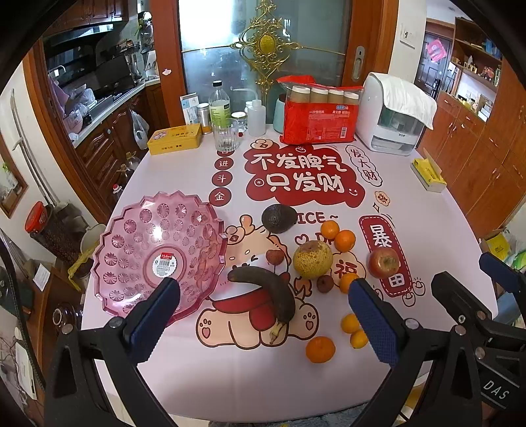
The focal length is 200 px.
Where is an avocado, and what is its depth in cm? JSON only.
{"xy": [278, 218], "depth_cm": 38.1}
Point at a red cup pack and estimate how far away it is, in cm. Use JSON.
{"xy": [318, 115], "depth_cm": 54.5}
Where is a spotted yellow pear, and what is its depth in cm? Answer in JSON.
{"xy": [312, 259], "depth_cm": 31.9}
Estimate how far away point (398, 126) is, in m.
0.538
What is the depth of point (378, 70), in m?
0.511
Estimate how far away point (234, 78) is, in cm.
60.4
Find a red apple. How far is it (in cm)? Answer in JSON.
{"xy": [383, 262], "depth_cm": 32.0}
